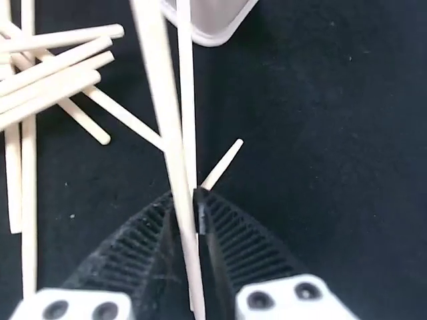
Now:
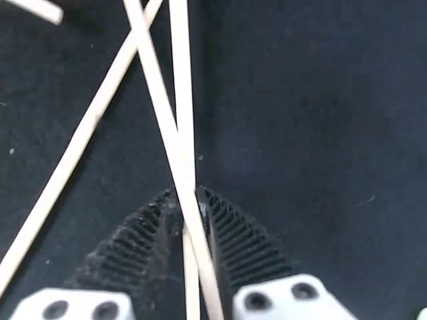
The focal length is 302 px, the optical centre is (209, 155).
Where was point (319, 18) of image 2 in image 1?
[345, 171]
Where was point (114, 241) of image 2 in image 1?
on the gripper
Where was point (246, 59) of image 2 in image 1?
[291, 194]
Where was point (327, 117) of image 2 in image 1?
[349, 248]
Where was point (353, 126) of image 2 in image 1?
[369, 258]
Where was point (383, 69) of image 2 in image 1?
[391, 214]
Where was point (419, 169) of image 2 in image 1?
[420, 301]
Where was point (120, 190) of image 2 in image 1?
[184, 288]
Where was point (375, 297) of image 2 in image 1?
out of view
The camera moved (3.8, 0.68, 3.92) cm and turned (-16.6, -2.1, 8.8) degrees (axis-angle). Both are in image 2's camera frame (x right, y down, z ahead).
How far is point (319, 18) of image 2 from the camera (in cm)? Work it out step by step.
Match in image 1: (345, 171)
Lens distortion: small
Without the rotation = (345, 171) rotated by (16.6, 2.1, -8.8) degrees = (358, 58)
Parallax in y = 58 - 18 = 40 px
Pixels from centre = 58 - 155 = -97 px
Depth = (focal length × move down - pixels from centre × move ahead) / parallax = (302 × 0.68 - (-97) × 3.92) / 40 = (205.36 - (-380.24)) / 40 = 585.6 / 40 = 14.6 cm
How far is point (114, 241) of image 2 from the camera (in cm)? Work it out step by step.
Match in image 1: it moves with the camera, so can't triangulate
Depth ≈ 9.7 cm
